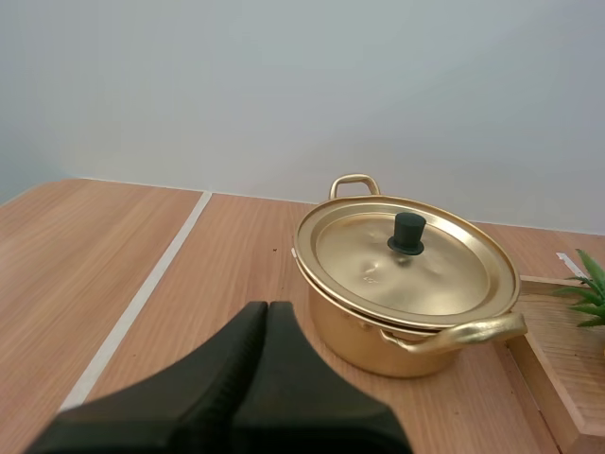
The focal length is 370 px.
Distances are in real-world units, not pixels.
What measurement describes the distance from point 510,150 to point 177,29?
1.335 feet

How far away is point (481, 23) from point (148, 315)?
0.422 meters

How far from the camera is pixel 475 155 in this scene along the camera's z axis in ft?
1.462

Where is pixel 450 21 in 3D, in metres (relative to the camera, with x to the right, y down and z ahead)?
(0.145, -0.208, 0.372)

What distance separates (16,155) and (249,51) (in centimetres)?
35.0

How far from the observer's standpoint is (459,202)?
18.97 inches

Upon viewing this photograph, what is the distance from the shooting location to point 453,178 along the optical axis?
0.464 meters

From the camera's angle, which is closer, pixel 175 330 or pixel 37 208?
pixel 175 330

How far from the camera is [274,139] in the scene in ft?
1.485

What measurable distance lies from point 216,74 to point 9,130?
0.940 ft

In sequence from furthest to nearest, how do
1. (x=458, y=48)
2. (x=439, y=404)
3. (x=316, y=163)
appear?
(x=316, y=163) > (x=458, y=48) > (x=439, y=404)

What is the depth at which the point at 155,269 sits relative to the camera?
0.350 meters

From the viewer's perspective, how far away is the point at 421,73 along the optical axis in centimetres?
40.0

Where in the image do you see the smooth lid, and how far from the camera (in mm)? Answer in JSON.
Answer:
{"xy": [378, 270], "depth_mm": 261}

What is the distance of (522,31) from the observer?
1.221ft

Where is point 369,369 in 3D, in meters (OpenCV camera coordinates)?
(0.043, 0.105, 0.264)

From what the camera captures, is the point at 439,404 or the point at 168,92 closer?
the point at 439,404

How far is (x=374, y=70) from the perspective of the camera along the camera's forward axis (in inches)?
15.83
